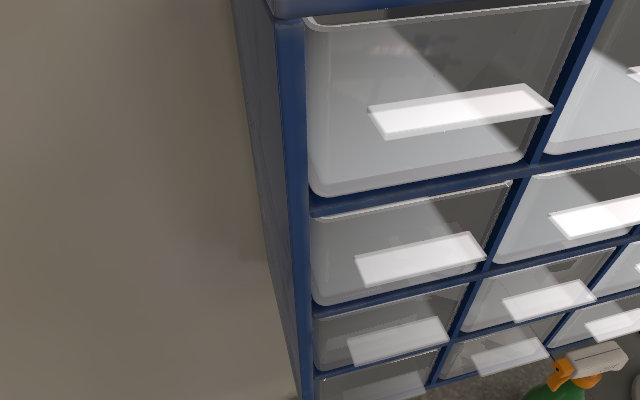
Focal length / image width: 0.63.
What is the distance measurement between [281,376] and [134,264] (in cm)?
32.9

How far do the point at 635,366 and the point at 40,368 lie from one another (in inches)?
37.33

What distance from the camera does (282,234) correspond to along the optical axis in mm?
187

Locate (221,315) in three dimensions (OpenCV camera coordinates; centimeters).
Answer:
(-11.0, 12.9, 46.2)

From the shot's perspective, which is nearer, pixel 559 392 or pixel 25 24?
pixel 25 24

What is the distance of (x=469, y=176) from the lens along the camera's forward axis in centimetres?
16.4

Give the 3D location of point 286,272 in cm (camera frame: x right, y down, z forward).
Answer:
(-1.7, 3.6, 20.4)

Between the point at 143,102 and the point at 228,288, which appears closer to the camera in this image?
the point at 143,102

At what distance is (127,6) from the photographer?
0.764ft

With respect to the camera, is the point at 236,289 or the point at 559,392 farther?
the point at 559,392

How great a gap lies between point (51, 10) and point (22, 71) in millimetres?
43

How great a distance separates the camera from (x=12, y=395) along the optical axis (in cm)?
45.9

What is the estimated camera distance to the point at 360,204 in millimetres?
155

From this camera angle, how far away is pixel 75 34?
23.5cm

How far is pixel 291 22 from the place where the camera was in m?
0.103

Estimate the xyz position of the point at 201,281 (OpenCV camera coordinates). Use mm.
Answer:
(-119, 82, 413)

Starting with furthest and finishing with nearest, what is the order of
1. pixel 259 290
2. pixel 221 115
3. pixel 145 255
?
pixel 259 290, pixel 145 255, pixel 221 115

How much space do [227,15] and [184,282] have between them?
0.855 feet

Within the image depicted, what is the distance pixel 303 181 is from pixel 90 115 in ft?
0.657

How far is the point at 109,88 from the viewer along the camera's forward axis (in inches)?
10.27

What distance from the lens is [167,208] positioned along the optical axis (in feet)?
1.110

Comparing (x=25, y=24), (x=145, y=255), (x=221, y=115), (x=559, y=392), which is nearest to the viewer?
(x=25, y=24)

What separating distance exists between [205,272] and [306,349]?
0.693 ft
